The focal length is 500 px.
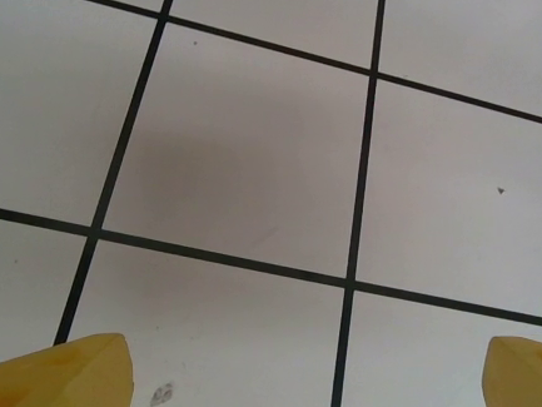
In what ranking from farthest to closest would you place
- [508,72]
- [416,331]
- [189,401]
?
[508,72]
[416,331]
[189,401]

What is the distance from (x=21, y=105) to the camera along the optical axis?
19.7cm

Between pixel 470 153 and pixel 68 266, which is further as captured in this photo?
pixel 470 153

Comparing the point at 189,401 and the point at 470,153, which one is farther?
the point at 470,153

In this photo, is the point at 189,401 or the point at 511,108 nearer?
the point at 189,401

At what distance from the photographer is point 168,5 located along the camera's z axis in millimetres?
222

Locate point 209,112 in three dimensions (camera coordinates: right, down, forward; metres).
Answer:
(-0.026, -0.039, 0.210)

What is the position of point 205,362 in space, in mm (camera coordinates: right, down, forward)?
(-23, 57, 181)

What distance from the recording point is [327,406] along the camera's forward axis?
0.184 m

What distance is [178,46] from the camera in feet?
0.710

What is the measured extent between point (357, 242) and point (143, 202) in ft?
0.286

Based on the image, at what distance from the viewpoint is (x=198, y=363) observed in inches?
7.12

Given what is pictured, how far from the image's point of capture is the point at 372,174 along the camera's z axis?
0.705ft

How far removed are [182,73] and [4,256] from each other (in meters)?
0.099

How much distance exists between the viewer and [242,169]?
0.205 metres

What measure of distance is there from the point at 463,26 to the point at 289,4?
9.3cm

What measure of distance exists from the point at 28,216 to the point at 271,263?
3.59 inches

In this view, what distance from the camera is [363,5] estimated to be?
0.792 ft

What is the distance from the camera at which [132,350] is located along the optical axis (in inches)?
7.03

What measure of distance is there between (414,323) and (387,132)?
3.33 inches

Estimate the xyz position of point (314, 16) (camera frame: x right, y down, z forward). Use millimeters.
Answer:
(21, -90, 234)

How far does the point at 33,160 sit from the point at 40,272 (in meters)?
0.043

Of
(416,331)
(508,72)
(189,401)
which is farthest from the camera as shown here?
(508,72)
